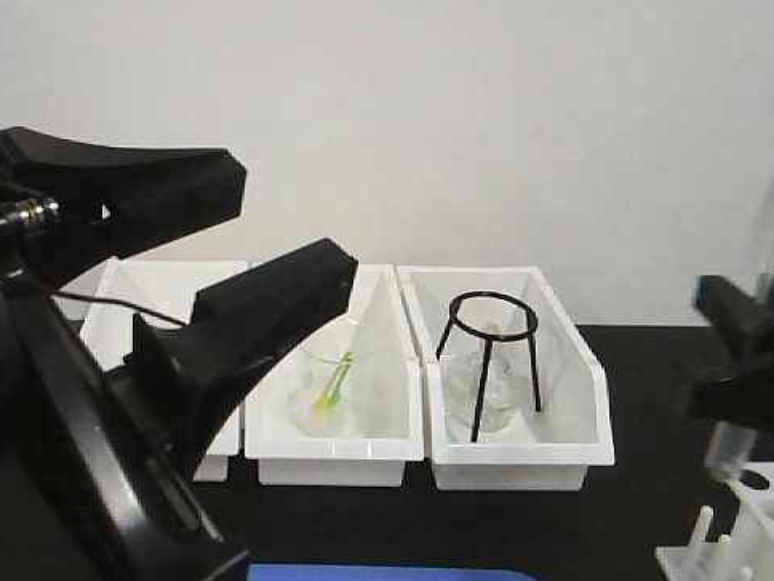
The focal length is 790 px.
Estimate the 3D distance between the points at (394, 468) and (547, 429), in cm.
18.5
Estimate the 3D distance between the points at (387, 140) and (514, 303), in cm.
22.5
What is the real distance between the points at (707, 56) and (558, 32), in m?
0.159
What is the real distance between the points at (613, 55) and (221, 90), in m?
0.416
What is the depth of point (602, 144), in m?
0.870
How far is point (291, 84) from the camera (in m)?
0.842
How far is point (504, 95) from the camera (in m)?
0.844
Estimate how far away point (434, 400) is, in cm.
68.5
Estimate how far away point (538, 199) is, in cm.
89.3
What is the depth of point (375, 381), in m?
0.834
